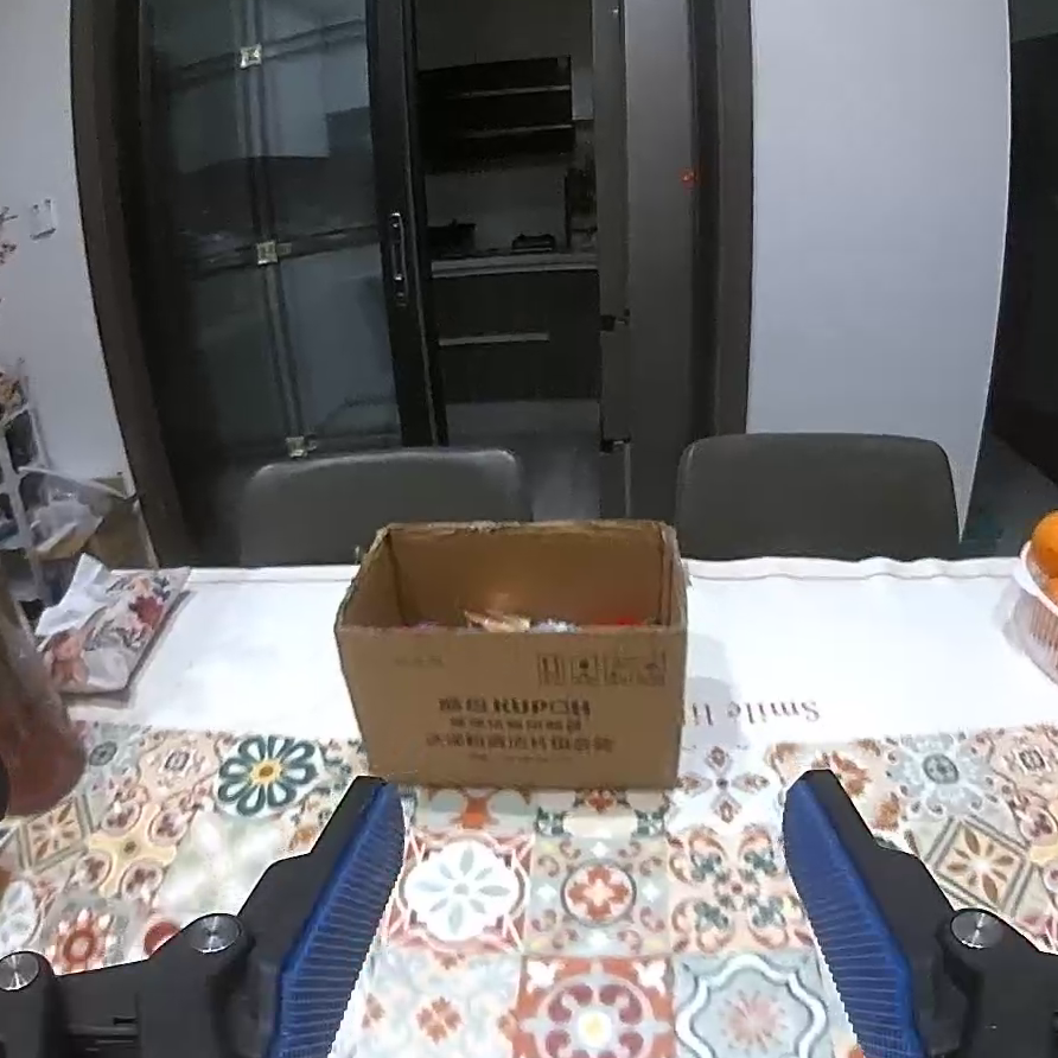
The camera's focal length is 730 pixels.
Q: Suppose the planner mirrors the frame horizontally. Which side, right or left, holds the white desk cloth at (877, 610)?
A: Left
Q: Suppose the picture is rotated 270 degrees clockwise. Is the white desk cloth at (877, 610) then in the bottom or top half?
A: Top
